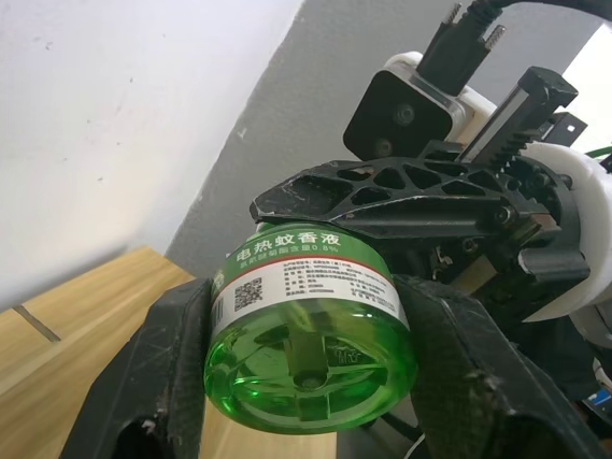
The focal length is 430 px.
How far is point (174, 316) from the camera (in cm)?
7.7
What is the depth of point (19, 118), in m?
0.25
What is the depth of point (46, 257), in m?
0.36
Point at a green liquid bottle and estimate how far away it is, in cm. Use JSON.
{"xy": [312, 357], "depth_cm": 7.8}
